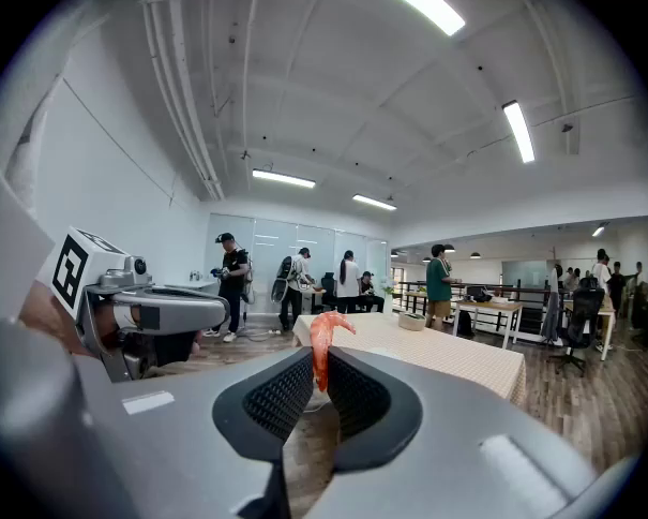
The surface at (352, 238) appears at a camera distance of 4.71 m.
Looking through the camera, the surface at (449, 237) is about 3.47 m away.
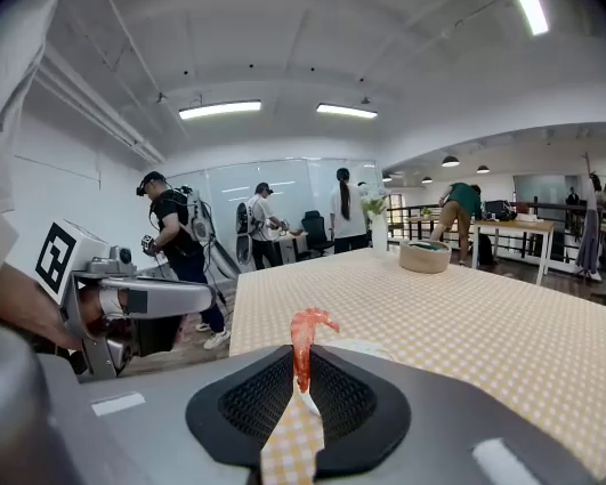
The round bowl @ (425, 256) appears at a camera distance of 0.51 m.
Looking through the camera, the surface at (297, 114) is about 3.50 m away.
